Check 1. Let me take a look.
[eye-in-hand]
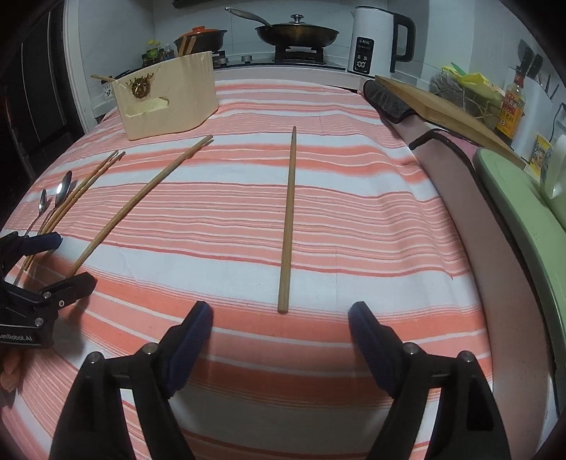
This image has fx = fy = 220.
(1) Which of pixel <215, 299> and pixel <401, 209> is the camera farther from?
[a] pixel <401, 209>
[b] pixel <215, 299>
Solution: [a] pixel <401, 209>
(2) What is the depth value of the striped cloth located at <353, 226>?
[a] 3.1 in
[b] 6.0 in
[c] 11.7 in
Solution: [b] 6.0 in
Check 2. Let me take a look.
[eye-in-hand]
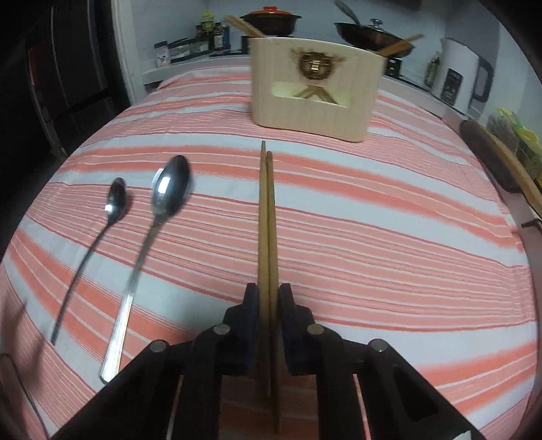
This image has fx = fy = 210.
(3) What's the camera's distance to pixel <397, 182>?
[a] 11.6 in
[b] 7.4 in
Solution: [b] 7.4 in
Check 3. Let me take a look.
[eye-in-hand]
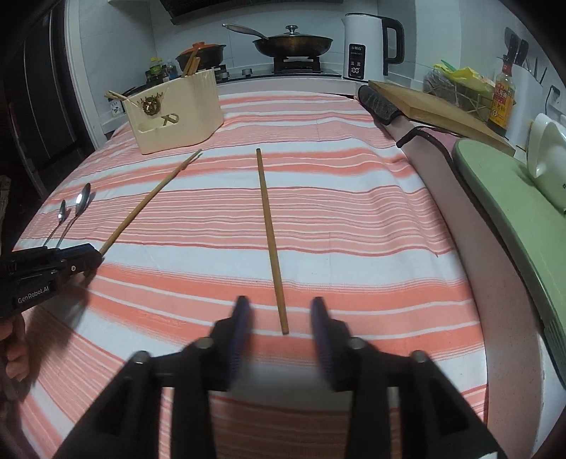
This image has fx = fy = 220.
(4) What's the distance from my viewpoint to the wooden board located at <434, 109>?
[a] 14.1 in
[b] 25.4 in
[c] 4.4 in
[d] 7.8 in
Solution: [d] 7.8 in
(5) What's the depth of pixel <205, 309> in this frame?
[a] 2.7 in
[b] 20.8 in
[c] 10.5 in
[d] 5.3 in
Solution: [d] 5.3 in
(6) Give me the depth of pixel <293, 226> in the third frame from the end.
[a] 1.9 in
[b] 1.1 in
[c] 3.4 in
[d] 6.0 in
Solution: [d] 6.0 in
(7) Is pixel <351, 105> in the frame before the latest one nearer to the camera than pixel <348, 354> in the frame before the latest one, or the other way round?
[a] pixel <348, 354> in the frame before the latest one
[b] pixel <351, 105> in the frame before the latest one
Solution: [a] pixel <348, 354> in the frame before the latest one
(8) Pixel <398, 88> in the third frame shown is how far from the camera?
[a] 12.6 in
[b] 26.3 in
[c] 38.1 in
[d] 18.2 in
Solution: [a] 12.6 in
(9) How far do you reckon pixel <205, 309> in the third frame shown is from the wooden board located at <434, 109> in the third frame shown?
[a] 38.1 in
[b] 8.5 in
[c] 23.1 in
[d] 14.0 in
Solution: [d] 14.0 in
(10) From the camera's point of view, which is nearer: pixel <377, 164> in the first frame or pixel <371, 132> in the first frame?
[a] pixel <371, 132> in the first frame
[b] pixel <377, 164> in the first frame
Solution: [b] pixel <377, 164> in the first frame
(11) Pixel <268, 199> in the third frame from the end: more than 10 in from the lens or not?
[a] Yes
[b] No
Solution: [b] No
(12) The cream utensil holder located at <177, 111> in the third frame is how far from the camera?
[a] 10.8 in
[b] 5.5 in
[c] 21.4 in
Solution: [a] 10.8 in
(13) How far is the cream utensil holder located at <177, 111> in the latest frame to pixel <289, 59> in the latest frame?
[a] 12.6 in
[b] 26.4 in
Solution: [b] 26.4 in
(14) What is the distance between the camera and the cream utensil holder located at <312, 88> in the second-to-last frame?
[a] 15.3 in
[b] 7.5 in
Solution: [b] 7.5 in
